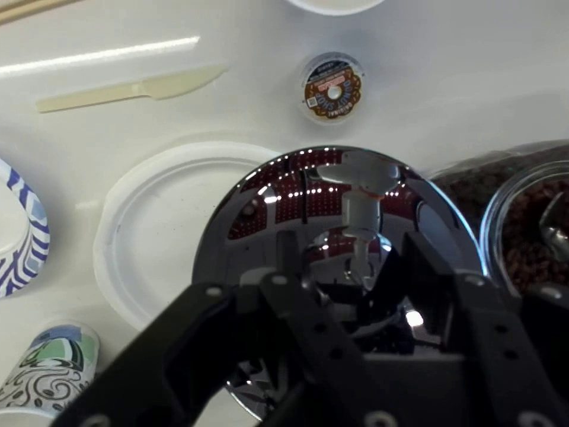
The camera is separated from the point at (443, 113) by 369 millimeters.
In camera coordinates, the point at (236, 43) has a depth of 323 millimeters.
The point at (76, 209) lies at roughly 367 millimeters from the camera.
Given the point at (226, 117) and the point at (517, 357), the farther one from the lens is the point at (226, 117).
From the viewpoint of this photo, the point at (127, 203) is 353 millimeters away.
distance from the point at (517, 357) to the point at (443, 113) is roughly 314 millimeters
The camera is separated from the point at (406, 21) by 331 millimeters.
